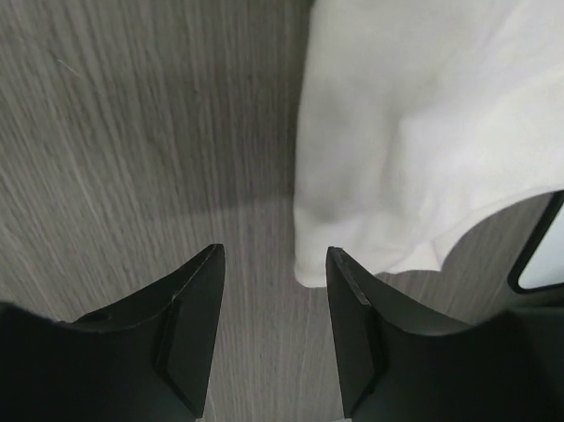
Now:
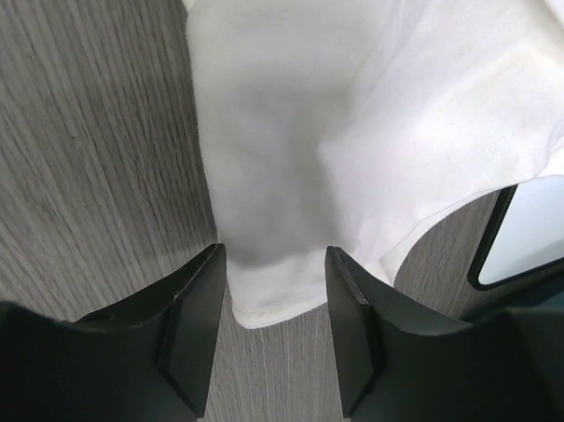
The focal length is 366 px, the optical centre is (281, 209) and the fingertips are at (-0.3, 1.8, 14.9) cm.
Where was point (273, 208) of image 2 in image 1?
[347, 176]
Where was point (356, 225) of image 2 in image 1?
[416, 205]
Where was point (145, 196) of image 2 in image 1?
[241, 152]
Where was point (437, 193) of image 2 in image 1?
[495, 184]
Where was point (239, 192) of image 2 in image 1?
[321, 157]
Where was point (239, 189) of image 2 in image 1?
[322, 154]
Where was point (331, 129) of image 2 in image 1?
[413, 110]
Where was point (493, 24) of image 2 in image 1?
out of view
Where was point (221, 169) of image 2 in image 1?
[311, 138]
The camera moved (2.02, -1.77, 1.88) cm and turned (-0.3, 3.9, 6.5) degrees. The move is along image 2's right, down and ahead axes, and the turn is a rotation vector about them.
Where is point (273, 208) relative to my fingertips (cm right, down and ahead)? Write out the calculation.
Same point in image 1: (347, 176)
Lens distortion: small
With the camera's turn undone = (347, 176) rotated by (0.3, -3.9, -6.5) degrees = (317, 169)
Disparity in x = 317 - 273 = 44 px
Pixels from centre = 317 - 281 = 36 px
Depth = (focal length · move right - pixels from centre · move ahead) / disparity = (366 · 2.02 - 36 · 1.88) / 44 = (739.32 - 67.68) / 44 = 671.64 / 44 = 15.3 cm
Right of the camera = (x - centre x) · depth / focal length = (273 - 281) · 15.3 / 366 = -0.3 cm
Down from the camera = (y - centre y) · depth / focal length = (208 - 209) · 15.3 / 366 = 0.0 cm
Offset = (right, down, depth) - fingertips = (-0.3, 0.0, 15.3) - (-0.3, 1.8, 14.9) = (0.0, -1.8, 0.4) cm
Between the fingers? no
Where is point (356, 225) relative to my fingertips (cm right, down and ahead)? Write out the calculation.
Same point in image 1: (416, 205)
Lens distortion: small
With the camera's turn undone = (416, 205) rotated by (0.3, -3.9, -6.5) degrees = (387, 190)
Disparity in y = 190 - 225 = -35 px
Pixels from centre = 190 - 209 = -19 px
Depth = (focal length · move down - pixels from centre · move ahead) / disparity = (366 · (-1.77) - (-19) · 1.88) / (-35) = (-647.82 - (-35.72)) / (-35) = -612.1 / (-35) = 17.5 cm
Right of the camera = (x - centre x) · depth / focal length = (356 - 281) · 17.5 / 366 = 3.6 cm
Down from the camera = (y - centre y) · depth / focal length = (225 - 209) · 17.5 / 366 = 0.8 cm
Offset = (right, down, depth) - fingertips = (3.6, 0.8, 17.5) - (-0.3, 1.8, 14.9) = (3.9, -1.0, 2.6) cm
Between the fingers? no
